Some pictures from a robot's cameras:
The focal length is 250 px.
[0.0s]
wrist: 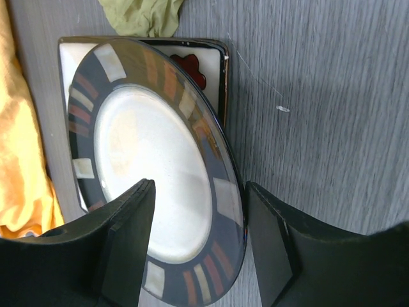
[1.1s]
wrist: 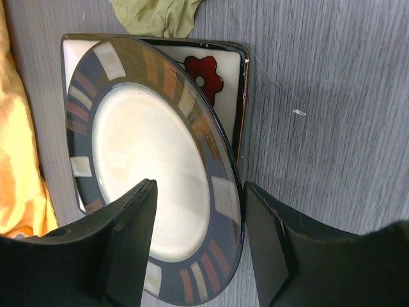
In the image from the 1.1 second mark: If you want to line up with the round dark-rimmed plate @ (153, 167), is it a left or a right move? left
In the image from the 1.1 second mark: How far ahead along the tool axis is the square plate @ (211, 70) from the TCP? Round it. around 7 cm
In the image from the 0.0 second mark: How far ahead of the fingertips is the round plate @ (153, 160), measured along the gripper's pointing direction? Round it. around 5 cm
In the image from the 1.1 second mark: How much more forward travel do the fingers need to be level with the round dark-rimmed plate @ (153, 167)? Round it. around 5 cm
